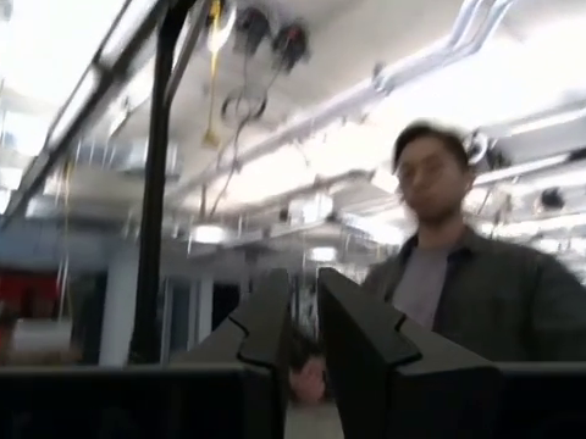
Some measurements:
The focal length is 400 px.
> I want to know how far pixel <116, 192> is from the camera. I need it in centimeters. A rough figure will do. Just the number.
431
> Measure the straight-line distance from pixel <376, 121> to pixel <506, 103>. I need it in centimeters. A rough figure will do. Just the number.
108
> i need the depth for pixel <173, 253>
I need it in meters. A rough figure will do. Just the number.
4.77
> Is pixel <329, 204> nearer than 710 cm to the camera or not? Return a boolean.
True
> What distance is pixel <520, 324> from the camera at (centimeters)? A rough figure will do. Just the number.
76
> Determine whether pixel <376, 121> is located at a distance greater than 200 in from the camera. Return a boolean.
False
